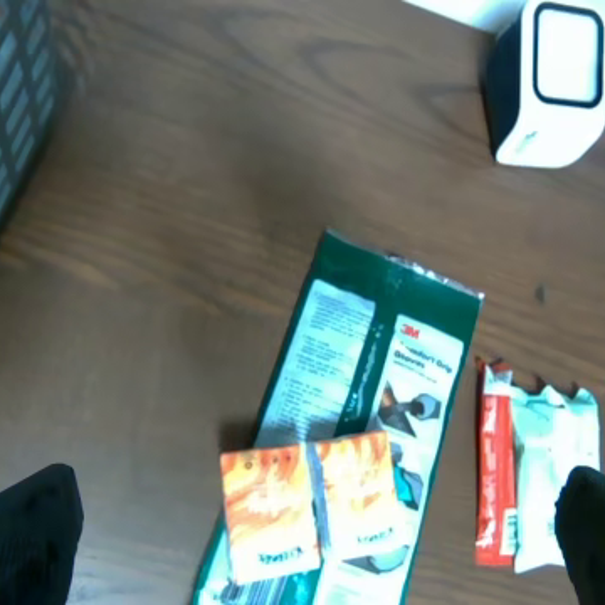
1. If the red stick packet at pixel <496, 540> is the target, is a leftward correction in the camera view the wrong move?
yes
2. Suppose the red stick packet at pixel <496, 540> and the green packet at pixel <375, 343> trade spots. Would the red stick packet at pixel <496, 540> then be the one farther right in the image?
no
